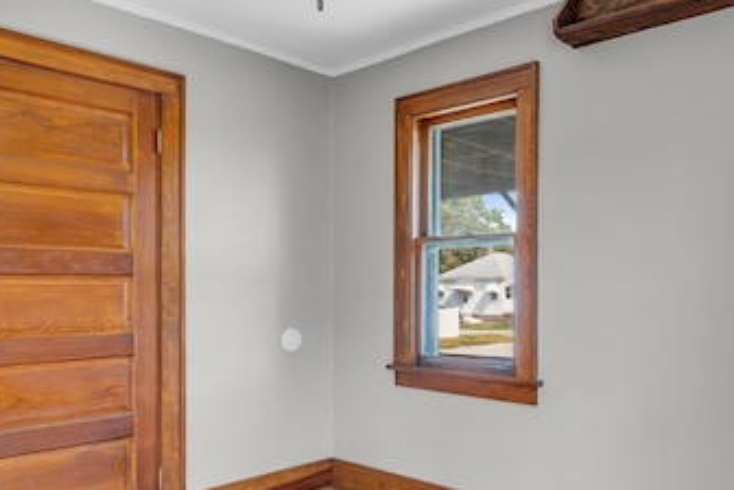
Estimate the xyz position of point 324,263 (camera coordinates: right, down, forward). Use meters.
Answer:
(-0.25, 0.13, 4.34)

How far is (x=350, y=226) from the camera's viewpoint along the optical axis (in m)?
4.24

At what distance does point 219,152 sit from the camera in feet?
12.8

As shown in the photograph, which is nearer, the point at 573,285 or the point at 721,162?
the point at 721,162

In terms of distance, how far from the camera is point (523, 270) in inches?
124

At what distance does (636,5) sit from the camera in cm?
264

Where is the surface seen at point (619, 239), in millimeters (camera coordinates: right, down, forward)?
(1153, -28, 2769)

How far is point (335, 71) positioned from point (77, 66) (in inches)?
59.8

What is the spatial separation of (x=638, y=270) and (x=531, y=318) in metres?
0.62

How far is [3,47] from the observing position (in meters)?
3.25

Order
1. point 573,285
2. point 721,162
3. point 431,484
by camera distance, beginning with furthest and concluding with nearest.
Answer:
point 431,484 > point 573,285 > point 721,162

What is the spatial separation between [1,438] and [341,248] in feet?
6.63

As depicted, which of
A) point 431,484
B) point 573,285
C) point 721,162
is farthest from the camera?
point 431,484

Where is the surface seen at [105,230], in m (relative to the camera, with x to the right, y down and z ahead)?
(-1.24, -0.05, 3.50)

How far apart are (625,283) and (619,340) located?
262 mm

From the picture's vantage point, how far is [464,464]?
3411mm

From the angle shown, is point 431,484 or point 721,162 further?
point 431,484

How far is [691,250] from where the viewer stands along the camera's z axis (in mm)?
2505

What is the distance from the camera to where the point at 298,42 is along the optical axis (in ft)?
13.0

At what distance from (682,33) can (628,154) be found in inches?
21.6

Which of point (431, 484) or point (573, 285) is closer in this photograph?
point (573, 285)

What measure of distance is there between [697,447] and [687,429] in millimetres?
83

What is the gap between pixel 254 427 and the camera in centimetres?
392
